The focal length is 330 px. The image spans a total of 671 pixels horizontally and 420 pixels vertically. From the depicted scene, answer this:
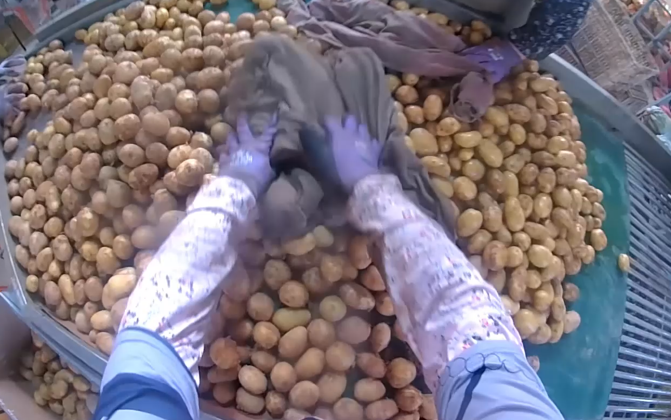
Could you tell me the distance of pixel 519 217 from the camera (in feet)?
1.69

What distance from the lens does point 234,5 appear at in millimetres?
703

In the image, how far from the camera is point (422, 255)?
0.35m

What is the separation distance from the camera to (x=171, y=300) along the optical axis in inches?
10.54

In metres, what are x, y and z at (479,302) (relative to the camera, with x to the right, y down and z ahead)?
(0.135, 0.086, 0.283)

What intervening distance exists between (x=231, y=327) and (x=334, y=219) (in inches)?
8.94

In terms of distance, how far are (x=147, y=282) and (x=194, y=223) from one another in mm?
93

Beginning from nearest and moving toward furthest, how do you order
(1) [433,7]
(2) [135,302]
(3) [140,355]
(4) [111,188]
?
(3) [140,355], (2) [135,302], (4) [111,188], (1) [433,7]

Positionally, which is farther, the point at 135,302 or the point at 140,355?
the point at 135,302

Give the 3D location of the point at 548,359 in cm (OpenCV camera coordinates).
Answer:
(44.1, 29.9, 53.0)

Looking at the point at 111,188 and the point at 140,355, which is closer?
the point at 140,355

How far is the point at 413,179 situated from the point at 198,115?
1.308ft

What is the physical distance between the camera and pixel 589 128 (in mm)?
676

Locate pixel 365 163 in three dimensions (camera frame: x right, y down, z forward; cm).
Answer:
(4.2, -6.5, 46.4)

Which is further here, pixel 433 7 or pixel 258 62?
pixel 433 7

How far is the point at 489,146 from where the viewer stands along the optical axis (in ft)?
1.81

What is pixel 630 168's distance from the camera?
67.8 cm

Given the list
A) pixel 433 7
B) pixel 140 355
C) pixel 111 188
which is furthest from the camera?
pixel 433 7

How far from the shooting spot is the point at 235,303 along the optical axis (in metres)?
0.46

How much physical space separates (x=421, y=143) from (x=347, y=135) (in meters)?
0.15

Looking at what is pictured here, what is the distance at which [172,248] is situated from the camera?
0.31 m

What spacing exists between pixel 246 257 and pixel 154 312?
25.0 centimetres

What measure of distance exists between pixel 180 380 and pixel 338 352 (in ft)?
0.91
